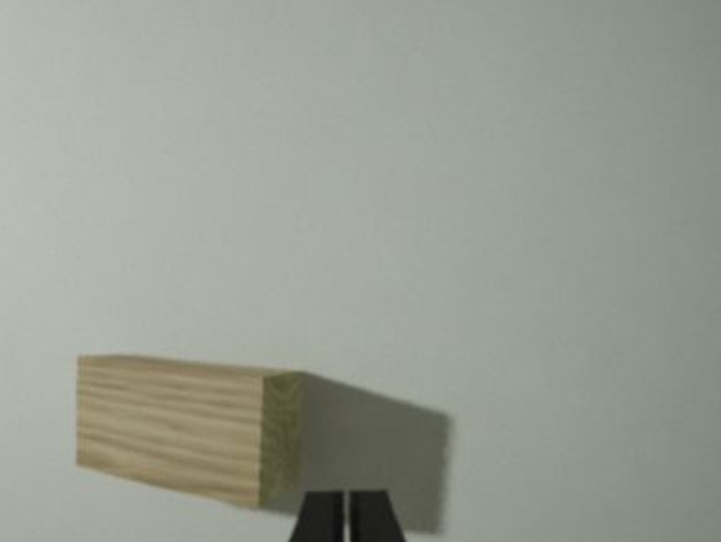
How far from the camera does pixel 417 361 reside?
8.71 inches

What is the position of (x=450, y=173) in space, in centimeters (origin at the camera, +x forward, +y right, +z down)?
(22.7, 3.7, -4.1)

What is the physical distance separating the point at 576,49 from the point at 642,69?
0.030m

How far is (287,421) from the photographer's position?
21.5 centimetres

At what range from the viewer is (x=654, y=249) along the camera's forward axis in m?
0.202

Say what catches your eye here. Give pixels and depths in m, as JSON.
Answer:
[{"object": "block", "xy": [191, 425], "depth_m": 0.198}]

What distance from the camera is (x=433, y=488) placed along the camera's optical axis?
0.213 metres

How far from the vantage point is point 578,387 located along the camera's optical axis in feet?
0.669

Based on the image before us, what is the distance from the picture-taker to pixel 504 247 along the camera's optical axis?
0.715 feet

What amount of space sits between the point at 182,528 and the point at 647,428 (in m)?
0.214

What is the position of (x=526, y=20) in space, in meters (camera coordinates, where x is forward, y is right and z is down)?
(0.226, 0.075, -0.112)

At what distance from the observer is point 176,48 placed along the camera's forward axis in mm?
272

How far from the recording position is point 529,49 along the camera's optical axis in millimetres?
224
